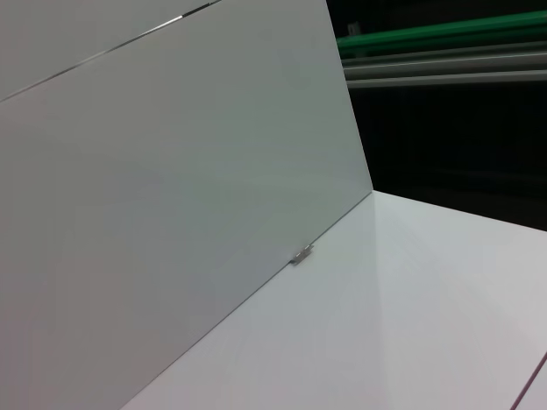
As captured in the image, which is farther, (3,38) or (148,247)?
(148,247)

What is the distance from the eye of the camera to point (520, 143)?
7.751 ft

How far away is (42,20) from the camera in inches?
21.06

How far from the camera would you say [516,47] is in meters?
1.956

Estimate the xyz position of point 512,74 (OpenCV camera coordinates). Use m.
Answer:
(0.871, -0.475, 1.947)

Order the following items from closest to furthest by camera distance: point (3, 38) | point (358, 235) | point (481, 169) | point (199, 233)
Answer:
point (3, 38) < point (199, 233) < point (358, 235) < point (481, 169)

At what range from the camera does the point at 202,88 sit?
2.206 feet

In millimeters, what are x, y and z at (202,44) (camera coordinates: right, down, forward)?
(-87, -199, 661)

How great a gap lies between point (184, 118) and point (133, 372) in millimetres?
322

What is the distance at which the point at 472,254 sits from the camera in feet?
2.415

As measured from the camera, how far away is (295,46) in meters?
0.760

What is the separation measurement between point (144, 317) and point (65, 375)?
108 millimetres

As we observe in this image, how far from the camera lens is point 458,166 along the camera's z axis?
2671 millimetres

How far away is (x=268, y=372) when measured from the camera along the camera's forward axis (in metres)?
0.643

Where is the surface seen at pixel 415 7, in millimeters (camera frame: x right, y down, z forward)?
(677, -946, 2555)

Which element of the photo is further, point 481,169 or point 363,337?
point 481,169

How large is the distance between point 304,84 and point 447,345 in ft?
1.351

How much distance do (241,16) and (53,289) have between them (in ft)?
1.328

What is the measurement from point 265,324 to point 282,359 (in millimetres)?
72

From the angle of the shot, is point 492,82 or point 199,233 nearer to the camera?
point 199,233

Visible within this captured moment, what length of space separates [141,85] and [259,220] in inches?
10.20

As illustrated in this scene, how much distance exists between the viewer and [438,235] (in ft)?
2.602

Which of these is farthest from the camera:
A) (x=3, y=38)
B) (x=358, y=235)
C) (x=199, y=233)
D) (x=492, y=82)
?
(x=492, y=82)
